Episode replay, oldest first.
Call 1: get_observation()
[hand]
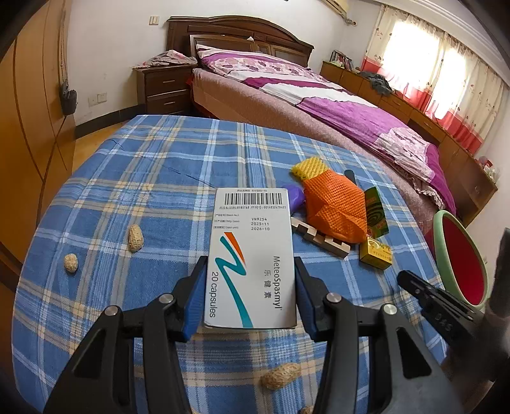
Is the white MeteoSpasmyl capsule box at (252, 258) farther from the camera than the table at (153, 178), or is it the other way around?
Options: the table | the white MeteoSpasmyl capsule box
the table
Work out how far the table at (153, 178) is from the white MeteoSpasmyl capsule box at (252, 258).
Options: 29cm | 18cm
18cm
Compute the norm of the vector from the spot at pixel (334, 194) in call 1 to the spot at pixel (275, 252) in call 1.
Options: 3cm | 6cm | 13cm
13cm
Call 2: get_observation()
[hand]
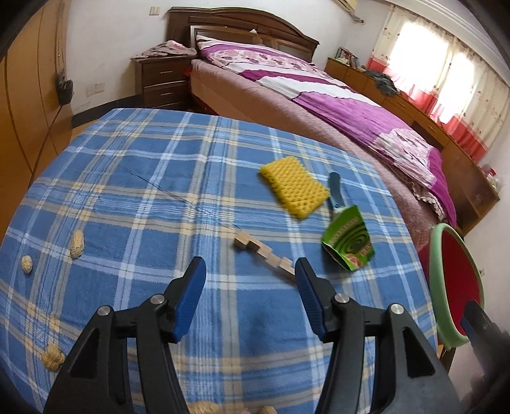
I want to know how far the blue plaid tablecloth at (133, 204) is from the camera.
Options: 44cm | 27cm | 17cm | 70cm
17cm
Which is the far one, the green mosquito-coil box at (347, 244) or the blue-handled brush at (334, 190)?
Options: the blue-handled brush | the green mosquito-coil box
the blue-handled brush
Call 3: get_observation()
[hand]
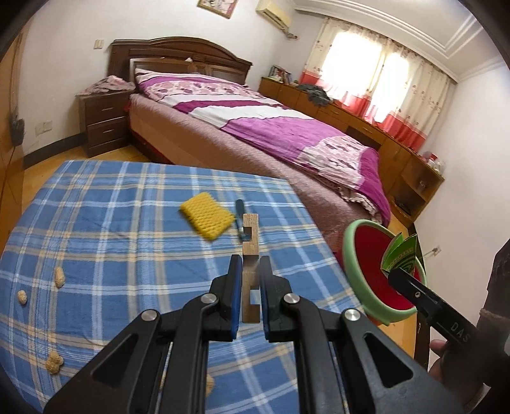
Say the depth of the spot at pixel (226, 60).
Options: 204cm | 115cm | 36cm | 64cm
204cm
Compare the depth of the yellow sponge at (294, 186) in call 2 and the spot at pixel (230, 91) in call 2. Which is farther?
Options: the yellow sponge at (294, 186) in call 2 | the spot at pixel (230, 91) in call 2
the spot at pixel (230, 91) in call 2
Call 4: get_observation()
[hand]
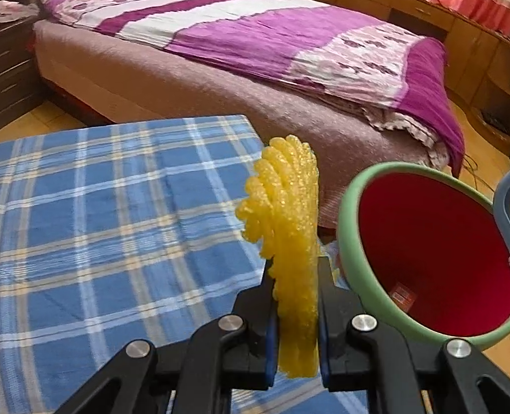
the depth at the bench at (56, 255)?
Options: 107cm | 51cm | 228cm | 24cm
24cm
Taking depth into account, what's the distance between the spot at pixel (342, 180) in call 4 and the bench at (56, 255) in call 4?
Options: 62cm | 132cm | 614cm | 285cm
62cm
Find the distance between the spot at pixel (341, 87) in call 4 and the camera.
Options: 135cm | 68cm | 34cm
68cm
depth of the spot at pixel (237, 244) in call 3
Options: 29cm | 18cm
29cm
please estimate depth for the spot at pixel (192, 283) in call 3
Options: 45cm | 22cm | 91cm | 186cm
22cm
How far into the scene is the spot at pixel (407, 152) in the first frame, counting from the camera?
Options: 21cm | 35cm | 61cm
61cm
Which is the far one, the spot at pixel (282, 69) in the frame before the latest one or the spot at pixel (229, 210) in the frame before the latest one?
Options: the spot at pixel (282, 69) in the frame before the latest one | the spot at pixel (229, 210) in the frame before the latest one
the spot at pixel (282, 69) in the frame before the latest one
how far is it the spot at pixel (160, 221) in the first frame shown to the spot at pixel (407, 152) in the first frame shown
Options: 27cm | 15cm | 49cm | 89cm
89cm
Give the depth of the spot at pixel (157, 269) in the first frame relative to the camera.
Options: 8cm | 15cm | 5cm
15cm
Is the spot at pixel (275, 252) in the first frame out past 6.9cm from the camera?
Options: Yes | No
Yes
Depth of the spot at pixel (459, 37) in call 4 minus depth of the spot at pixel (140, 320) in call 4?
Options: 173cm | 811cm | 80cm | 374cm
173cm
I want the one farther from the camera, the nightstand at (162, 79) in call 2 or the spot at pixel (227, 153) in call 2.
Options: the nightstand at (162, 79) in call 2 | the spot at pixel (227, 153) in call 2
the nightstand at (162, 79) in call 2
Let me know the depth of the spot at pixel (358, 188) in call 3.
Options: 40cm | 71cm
71cm
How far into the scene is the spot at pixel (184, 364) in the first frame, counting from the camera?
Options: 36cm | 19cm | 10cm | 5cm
10cm
